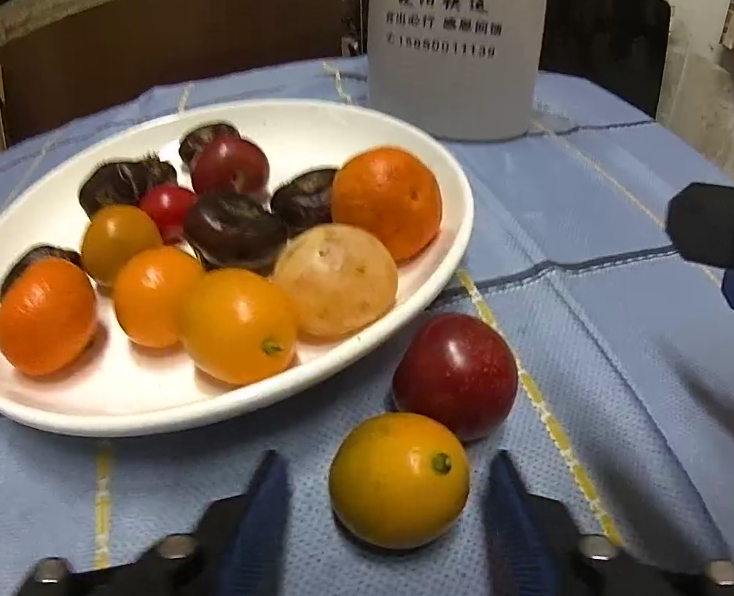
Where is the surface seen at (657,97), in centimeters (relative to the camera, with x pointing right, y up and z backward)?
(92.4, 68.8, -113.1)

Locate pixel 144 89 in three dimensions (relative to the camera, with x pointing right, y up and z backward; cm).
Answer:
(-51.1, 49.3, -86.7)

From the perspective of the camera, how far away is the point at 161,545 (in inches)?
2.77

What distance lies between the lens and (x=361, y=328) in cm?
15.0

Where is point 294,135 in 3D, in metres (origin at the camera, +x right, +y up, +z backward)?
(-0.048, 0.109, -0.283)

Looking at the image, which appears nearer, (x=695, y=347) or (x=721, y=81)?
(x=695, y=347)

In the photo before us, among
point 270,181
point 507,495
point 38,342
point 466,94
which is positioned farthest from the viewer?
point 466,94

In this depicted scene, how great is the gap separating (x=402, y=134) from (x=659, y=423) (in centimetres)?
19.8

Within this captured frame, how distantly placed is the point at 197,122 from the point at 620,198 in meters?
0.29

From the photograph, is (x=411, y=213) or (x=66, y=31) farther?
(x=66, y=31)

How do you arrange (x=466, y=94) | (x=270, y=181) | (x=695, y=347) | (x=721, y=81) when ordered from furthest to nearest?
(x=721, y=81)
(x=466, y=94)
(x=270, y=181)
(x=695, y=347)

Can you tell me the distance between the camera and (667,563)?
101mm

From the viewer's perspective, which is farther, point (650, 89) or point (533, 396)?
point (650, 89)

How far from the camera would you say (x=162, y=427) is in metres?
0.10

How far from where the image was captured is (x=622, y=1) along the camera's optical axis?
41.94 inches

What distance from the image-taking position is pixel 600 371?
0.524 feet

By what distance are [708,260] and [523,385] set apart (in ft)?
0.30

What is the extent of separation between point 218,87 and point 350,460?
0.46m

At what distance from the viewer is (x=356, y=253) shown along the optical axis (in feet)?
0.48

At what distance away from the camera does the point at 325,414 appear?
14.7cm

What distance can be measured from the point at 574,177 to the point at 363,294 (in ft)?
0.72

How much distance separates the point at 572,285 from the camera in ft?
0.65

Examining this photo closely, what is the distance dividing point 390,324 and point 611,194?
22.8 centimetres
